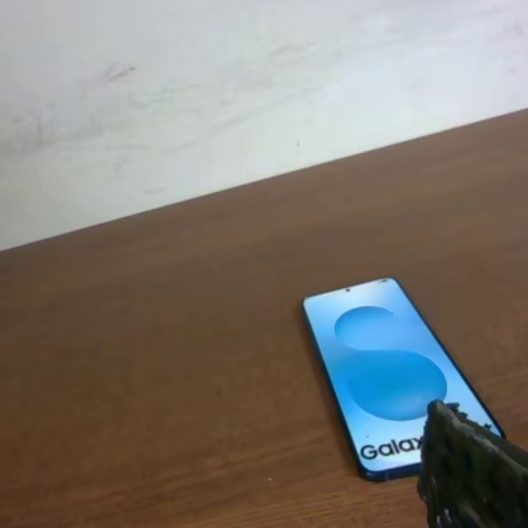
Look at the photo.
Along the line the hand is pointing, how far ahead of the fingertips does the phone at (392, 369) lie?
172 mm
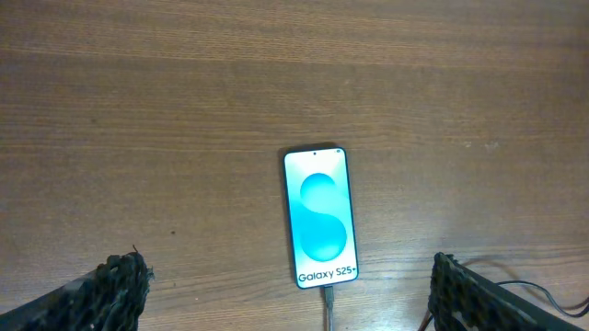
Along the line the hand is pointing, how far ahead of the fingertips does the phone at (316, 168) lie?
239 mm
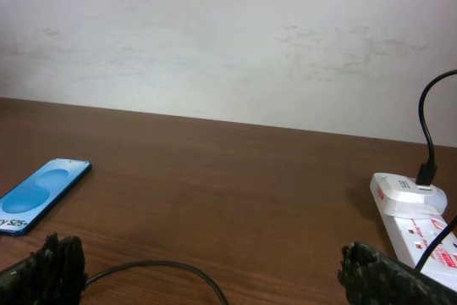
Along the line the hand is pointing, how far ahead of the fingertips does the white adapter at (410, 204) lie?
194 mm
